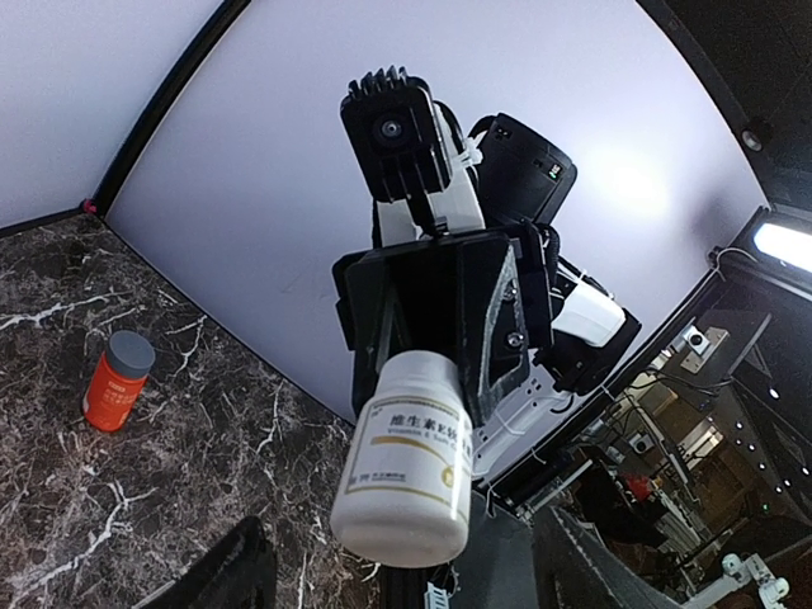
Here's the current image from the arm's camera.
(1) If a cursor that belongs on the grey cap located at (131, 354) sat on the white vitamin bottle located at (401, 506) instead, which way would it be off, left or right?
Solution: Right.
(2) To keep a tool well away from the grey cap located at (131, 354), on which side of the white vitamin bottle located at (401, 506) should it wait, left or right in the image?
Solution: Right.
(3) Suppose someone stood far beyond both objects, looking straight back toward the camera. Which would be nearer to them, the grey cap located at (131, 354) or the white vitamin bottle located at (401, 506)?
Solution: The grey cap.
